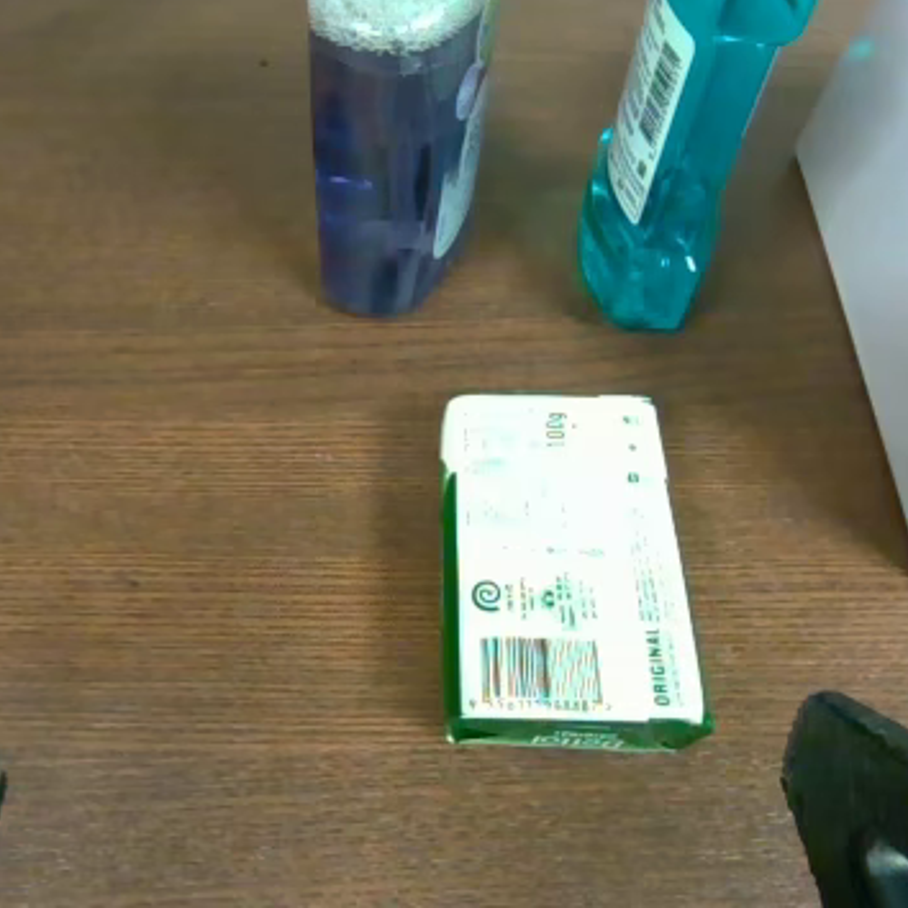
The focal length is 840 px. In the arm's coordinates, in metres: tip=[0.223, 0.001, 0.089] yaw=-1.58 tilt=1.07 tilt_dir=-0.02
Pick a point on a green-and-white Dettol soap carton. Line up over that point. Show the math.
Green-and-white Dettol soap carton: at (570, 655)
Where the gripper would land: (386, 879)
Gap right in the picture ≈ 0.039 m
Gap up in the picture ≈ 0.041 m
Picture right, in the arm's axes = (cos(yaw), sin(yaw)) = (cos(-1.58), sin(-1.58)) = (-0.009, -1.000)
Picture up, in the arm's axes = (-sin(yaw), cos(yaw)) = (1.000, -0.009)
Move = gap right × picture right + gap up × picture up = 0.039 × (-0.009, -1.000) + 0.041 × (1.000, -0.009) = (0.041, -0.039) m
Target = tip + move = (0.223, 0.001) + (0.041, -0.039) = (0.264, -0.038) m
Distance to move = √(0.041² + (-0.039)²) = 0.057 m
Lined up already (within 0.02 m)? 0.057 ≥ 0.02, so no
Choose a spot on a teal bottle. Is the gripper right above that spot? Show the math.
Teal bottle: at (719, 26)
Where the gripper would land: (386, 879)
Gap right in the picture ≈ 0.073 m
Gap up in the picture ≈ 0.168 m
Picture right, in the arm's axes = (cos(yaw), sin(yaw)) = (cos(-1.58), sin(-1.58)) = (-0.009, -1.000)
Picture up, in the arm's axes = (-sin(yaw), cos(yaw)) = (1.000, -0.009)
Move = gap right × picture right + gap up × picture up = 0.073 × (-0.009, -1.000) + 0.168 × (1.000, -0.009) = (0.167, -0.075) m
Target = tip + move = (0.223, 0.001) + (0.167, -0.075) = (0.390, -0.074) m
Distance to move = √(0.167² + (-0.075)²) = 0.183 m
Lined up (within 0.02 m)? 0.183 ≥ 0.02, so no
